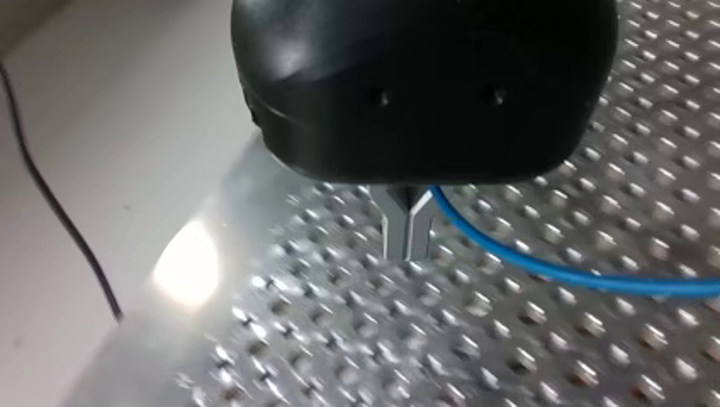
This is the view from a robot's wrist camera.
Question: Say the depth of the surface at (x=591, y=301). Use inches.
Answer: 7.7 in.

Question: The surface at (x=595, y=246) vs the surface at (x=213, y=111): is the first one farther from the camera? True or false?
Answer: False.

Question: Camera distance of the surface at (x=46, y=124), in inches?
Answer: 14.8 in.

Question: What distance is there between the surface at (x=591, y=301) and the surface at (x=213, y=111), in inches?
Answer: 10.0 in.

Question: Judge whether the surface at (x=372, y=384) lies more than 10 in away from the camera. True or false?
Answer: False.

